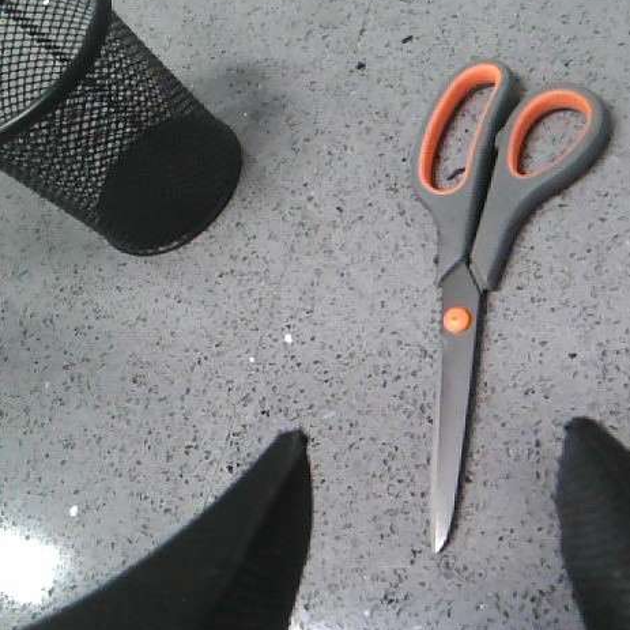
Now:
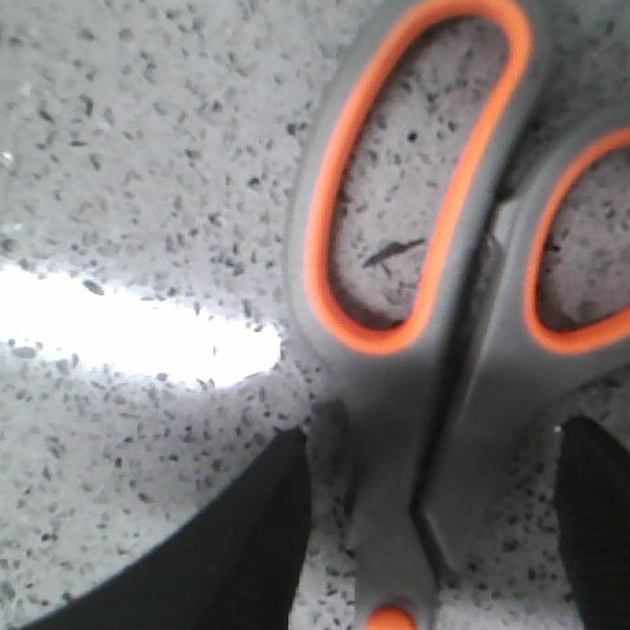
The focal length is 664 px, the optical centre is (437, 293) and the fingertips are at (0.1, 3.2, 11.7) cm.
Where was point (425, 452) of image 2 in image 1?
[471, 234]
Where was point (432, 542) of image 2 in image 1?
[477, 278]
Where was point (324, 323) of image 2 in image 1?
[426, 186]
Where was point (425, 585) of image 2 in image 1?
[475, 301]
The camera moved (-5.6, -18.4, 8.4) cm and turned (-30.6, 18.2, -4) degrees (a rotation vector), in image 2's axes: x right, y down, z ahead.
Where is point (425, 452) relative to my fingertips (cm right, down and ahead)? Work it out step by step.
In image 1: (471, 234)
Lens distortion: small
With the camera's turn undone = (471, 234) rotated by (30.6, -18.2, 4) degrees = (253, -204)
Disparity in y = -204 - 452 = -656 px
Pixels from centre = -204 - 293 = -497 px
Depth = (focal length * move down - pixels from centre * move ahead) / disparity = (664 * (-18.4) - (-497) * 8.4) / (-656) = (-12217.6 - (-4174.8)) / (-656) = -8042.8 / (-656) = 12.3 cm
Right of the camera = (x - centre x) * depth / focal length = (425 - 437) * 12.3 / 664 = -0.2 cm
Down from the camera = (y - centre y) * depth / focal length = (452 - 293) * 12.3 / 664 = 2.9 cm
Offset = (right, down, depth) - fingertips = (-0.2, 2.9, 12.3) - (0.1, 3.2, 11.7) = (-0.3, -0.3, 0.6) cm
Between the fingers? maybe
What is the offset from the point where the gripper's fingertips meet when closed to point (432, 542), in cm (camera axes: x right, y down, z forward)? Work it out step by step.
In image 1: (477, 278)
Lens distortion: small
With the camera's turn undone = (477, 278) rotated by (30.6, -18.2, 4) degrees = (260, -136)
Disparity in y = -136 - 542 = -678 px
Pixels from centre = -136 - 293 = -429 px
Depth = (focal length * move down - pixels from centre * move ahead) / disparity = (664 * (-18.4) - (-429) * 8.4) / (-678) = (-12217.6 - (-3603.6)) / (-678) = -8614 / (-678) = 12.7 cm
Right of the camera = (x - centre x) * depth / focal length = (432 - 437) * 12.7 / 664 = -0.1 cm
Down from the camera = (y - centre y) * depth / focal length = (542 - 293) * 12.7 / 664 = 4.8 cm
Offset = (right, down, depth) - fingertips = (-0.1, 4.8, 12.7) - (0.1, 3.2, 11.7) = (-0.2, 1.6, 1.0) cm
Between the fingers? maybe
